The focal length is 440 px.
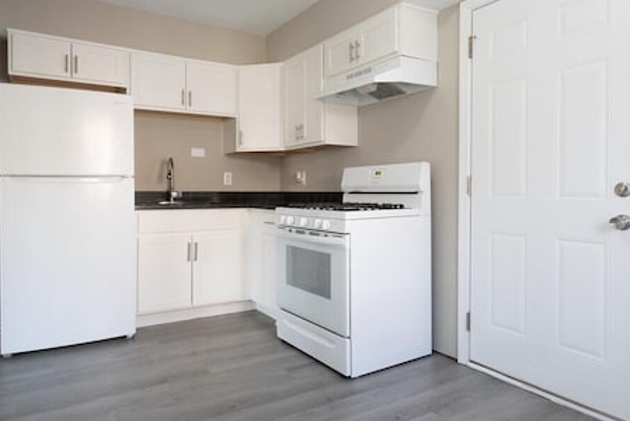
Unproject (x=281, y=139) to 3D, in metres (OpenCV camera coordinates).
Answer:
(-0.30, -0.62, 3.81)

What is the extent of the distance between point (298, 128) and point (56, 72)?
6.05 feet

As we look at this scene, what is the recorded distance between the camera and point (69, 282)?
8.83 feet

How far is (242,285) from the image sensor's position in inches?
140

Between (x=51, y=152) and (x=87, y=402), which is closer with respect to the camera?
(x=87, y=402)

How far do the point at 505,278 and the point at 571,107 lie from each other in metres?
0.93

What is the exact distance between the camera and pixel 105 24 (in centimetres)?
325

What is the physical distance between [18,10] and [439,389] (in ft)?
11.9

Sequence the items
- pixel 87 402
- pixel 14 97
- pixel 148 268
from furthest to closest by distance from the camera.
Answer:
pixel 148 268, pixel 14 97, pixel 87 402

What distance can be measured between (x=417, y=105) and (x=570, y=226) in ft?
3.82

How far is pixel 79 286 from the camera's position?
2723 mm

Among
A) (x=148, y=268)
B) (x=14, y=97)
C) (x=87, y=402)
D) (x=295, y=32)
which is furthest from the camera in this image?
(x=295, y=32)

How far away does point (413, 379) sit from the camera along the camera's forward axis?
2.46 metres

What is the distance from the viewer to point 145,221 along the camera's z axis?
311 cm

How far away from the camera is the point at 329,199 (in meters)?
3.70

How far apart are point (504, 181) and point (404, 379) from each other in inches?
47.0

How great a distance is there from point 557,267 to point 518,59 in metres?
1.08

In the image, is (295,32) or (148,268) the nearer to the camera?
(148,268)

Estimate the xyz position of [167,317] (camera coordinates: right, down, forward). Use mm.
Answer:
(-1132, 817, 3300)

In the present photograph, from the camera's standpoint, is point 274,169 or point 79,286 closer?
point 79,286

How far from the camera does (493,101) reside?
2.50m

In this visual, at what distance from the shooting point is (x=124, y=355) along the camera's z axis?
265 centimetres

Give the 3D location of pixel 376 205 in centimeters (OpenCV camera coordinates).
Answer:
(38, -3, 286)
